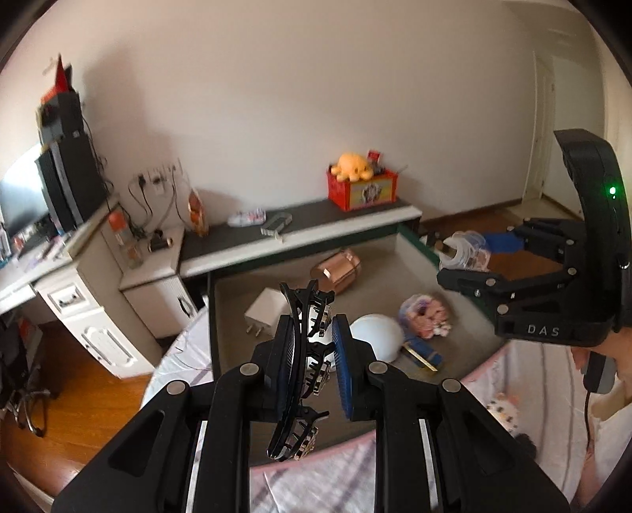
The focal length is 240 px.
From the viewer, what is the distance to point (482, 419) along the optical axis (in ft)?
0.15

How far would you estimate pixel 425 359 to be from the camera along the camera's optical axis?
0.687ft

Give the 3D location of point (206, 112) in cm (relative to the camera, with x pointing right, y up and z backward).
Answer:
(-46.6, 66.1, -87.5)

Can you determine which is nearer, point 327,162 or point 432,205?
point 327,162

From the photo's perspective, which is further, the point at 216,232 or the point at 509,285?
the point at 216,232

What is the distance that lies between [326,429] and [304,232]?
913 mm

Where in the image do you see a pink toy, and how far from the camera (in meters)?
[425, 315], 0.243 meters

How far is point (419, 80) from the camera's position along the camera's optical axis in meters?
1.08

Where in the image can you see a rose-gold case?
[337,270]

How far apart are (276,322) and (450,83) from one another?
6.018 feet

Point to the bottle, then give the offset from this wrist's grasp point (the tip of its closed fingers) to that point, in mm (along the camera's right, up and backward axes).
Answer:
[463,246], offset (134, 46, -51)

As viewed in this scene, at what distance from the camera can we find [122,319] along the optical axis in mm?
755

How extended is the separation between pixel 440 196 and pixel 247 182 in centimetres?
141.1

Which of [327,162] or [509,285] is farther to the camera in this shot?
[327,162]

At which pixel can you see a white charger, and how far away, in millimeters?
(265, 312), 267 millimeters

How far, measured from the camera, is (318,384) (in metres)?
0.10

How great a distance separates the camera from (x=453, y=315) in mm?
259

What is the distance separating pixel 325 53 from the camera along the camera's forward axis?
2.872ft

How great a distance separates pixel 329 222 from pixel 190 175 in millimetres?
703

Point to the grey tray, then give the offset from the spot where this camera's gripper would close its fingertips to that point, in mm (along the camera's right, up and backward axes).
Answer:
(237, 287), offset (-93, -2, -171)

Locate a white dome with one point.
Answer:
(376, 335)

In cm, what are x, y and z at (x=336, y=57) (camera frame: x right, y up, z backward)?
(13.1, 101.0, -90.3)

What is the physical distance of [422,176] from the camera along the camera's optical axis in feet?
4.84
